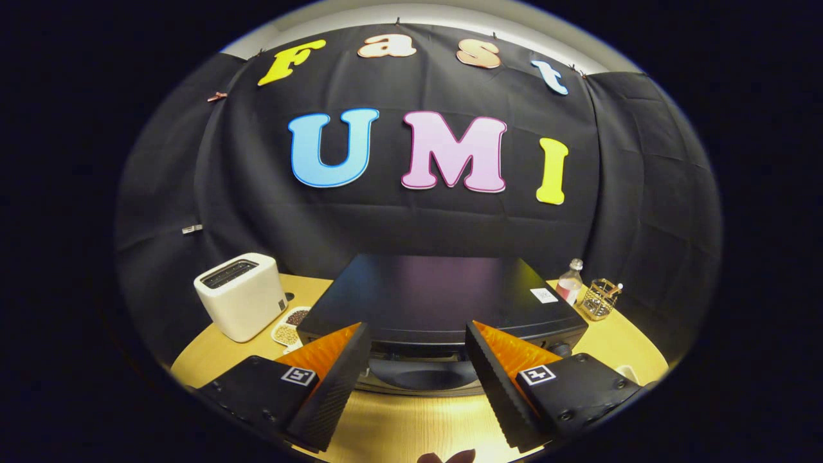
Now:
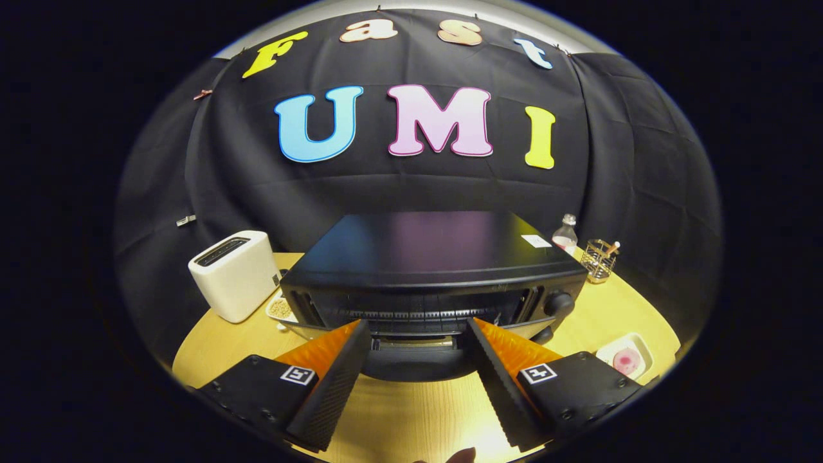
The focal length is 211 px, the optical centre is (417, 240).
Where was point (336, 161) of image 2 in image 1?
[348, 188]
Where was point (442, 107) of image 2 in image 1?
[458, 138]
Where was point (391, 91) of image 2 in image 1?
[407, 117]
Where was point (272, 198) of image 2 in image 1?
[282, 219]
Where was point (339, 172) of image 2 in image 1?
[351, 200]
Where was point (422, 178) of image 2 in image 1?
[433, 212]
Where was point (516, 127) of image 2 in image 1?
[529, 159]
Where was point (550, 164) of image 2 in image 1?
[560, 200]
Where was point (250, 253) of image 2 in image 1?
[258, 278]
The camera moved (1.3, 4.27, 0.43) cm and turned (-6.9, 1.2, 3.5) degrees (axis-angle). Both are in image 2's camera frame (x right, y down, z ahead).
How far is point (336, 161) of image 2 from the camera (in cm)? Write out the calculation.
Same point in image 1: (348, 188)
Lens distortion: too large to triangulate
Estimated depth ≈ 61.2 cm
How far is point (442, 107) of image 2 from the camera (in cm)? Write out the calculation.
Same point in image 1: (458, 138)
Lens distortion: too large to triangulate
Estimated depth ≈ 56.1 cm
